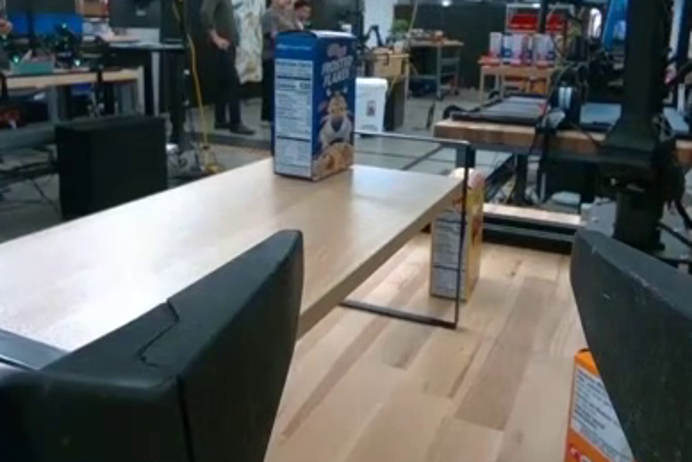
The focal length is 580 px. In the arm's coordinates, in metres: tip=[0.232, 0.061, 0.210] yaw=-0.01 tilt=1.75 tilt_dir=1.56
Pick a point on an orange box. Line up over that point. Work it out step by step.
Orange box: pixel (596, 432)
Spot straight below the gripper: below the image
Gap right in the image ≈ 0.089 m
Gap up in the image ≈ 0.142 m
Image right, in the arm's axes = (cos(yaw), sin(yaw)) = (cos(-0.01), sin(-0.01)) = (1.000, -0.010)
Image up, in the arm's axes = (-sin(yaw), cos(yaw)) = (0.010, 1.000)
Move = gap right · image right + gap up · image up = 0.089 · (1.000, -0.010) + 0.142 · (0.010, 1.000) = (0.090, 0.141) m
Target = tip + move = (0.232, 0.061) + (0.090, 0.141) = (0.322, 0.202) m
Length of the move = √(0.090² + 0.141²) = 0.167 m
Lined up before the move (within 0.02 m)? 0.167 ≥ 0.02, so no
